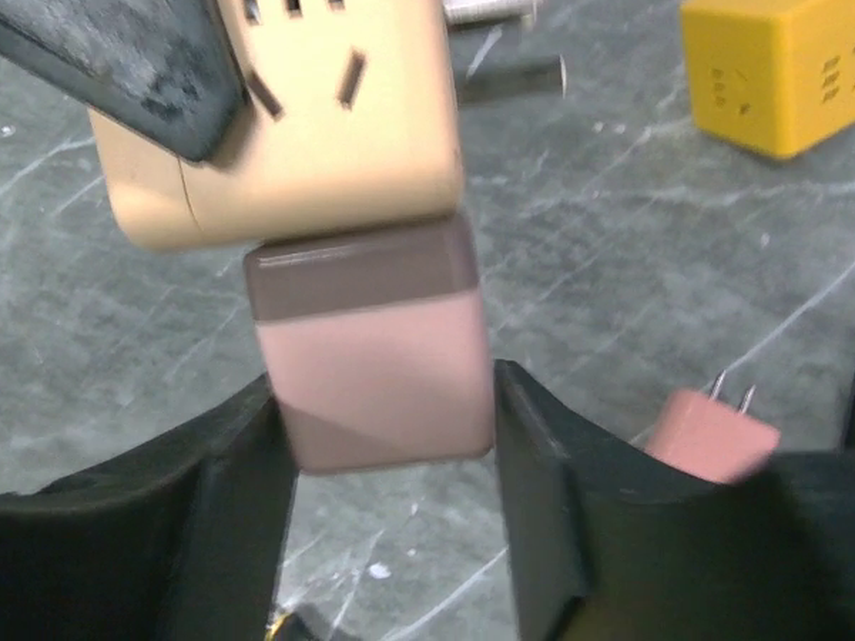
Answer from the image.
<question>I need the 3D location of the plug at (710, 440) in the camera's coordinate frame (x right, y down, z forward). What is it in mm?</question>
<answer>[109, 56, 237]</answer>
